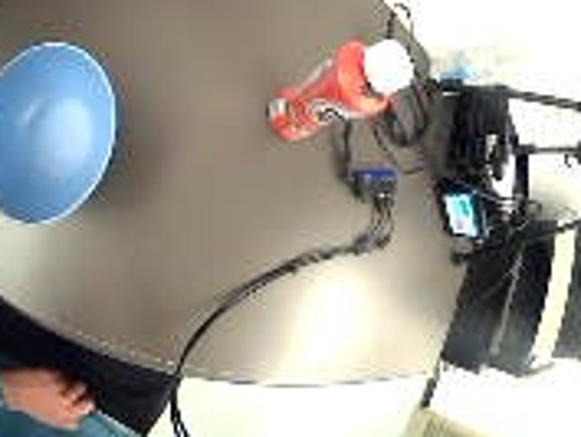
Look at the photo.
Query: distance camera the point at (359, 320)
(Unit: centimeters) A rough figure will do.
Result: About 39 centimeters
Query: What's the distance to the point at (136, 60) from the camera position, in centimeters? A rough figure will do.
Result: About 21 centimeters
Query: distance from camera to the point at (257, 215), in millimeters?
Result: About 302 millimeters
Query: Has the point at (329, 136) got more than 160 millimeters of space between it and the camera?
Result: Yep
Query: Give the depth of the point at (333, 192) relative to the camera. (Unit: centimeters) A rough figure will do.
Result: About 35 centimeters
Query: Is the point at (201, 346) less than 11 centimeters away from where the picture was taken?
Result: Nope
